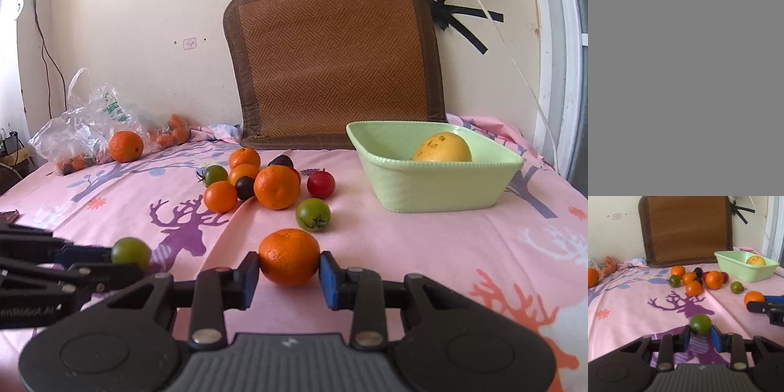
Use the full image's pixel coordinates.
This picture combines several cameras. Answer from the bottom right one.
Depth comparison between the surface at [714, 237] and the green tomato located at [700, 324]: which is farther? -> the surface at [714, 237]
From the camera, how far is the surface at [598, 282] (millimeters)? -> 338 mm
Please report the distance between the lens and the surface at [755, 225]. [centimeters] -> 55.1 cm
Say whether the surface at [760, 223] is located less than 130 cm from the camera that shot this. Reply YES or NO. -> YES
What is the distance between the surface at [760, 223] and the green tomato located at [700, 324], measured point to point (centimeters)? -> 71.6 cm
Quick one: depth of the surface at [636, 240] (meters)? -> 0.458 m
